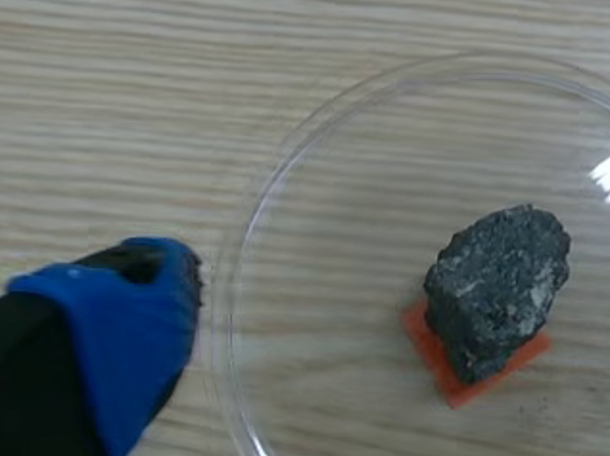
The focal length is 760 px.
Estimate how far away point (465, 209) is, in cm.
14.0
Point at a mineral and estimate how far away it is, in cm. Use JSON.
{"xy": [495, 290], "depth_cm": 11.7}
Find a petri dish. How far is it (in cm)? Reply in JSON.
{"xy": [338, 426], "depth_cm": 13.8}
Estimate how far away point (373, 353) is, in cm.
13.9
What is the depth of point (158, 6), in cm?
15.0
